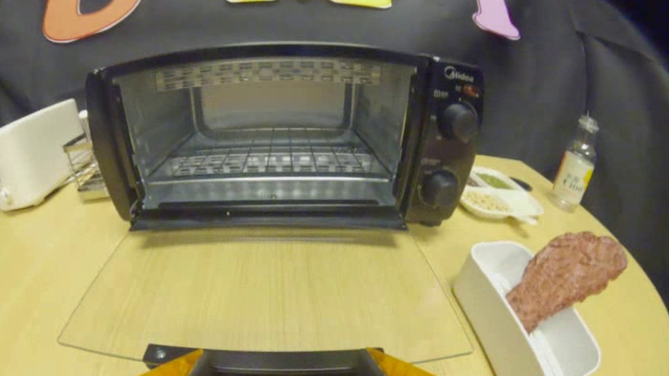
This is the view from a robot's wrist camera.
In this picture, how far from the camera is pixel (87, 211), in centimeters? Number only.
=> 29.7
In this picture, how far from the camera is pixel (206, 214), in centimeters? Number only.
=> 25.7
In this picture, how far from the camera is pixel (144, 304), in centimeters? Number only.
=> 17.8
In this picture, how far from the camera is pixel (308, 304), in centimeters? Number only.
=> 20.5
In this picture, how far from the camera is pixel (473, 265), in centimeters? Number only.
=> 21.1
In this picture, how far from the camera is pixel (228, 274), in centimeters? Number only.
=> 22.4
